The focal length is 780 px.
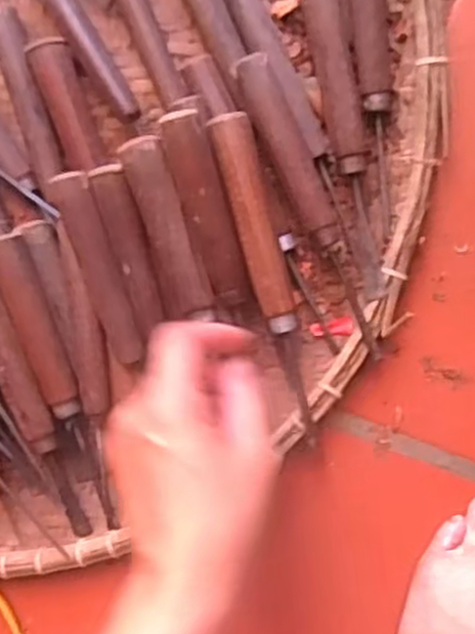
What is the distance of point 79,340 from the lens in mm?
457

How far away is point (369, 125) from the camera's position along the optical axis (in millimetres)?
439

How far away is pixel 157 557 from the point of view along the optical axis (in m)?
0.336

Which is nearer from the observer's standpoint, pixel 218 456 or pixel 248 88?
pixel 218 456

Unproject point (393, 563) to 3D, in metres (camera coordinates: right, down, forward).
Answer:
(0.099, 0.157, 0.473)

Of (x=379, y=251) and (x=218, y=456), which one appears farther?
(x=379, y=251)

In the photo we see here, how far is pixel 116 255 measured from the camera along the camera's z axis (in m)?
0.447

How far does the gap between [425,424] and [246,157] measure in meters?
0.188

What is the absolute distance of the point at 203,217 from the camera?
16.75 inches

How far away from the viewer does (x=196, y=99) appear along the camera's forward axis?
439 millimetres

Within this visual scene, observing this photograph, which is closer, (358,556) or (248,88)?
(248,88)

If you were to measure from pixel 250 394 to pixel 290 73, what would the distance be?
18.3cm

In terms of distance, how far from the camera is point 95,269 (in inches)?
17.56

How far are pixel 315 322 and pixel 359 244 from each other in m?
0.052

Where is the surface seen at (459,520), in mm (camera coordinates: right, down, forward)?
(135, 124, 449)

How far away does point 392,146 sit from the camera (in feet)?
1.460

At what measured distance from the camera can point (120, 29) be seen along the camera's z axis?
1.542ft

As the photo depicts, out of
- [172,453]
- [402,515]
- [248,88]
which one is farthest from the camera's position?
[402,515]

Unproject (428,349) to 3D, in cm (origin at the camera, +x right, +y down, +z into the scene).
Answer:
(11.5, 2.0, 45.4)

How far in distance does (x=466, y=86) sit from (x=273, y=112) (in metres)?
0.114

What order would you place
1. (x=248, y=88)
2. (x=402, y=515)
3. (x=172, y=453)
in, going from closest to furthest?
(x=172, y=453)
(x=248, y=88)
(x=402, y=515)

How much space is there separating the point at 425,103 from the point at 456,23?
0.055 metres

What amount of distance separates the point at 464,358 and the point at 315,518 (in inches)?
5.27
